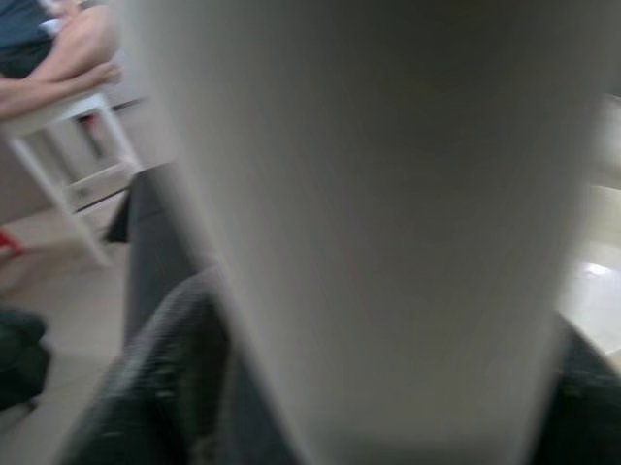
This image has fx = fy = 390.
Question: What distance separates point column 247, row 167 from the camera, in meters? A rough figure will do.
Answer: Roughly 0.05m from the viewpoint.

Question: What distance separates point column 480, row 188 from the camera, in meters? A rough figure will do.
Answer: Roughly 0.05m from the viewpoint.

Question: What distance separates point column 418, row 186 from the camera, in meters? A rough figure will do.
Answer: Roughly 0.05m from the viewpoint.

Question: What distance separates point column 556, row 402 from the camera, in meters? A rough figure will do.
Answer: Roughly 0.06m from the viewpoint.

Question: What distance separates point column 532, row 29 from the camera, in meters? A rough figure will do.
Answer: Roughly 0.06m from the viewpoint.

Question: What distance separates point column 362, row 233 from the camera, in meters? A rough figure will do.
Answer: Roughly 0.05m from the viewpoint.

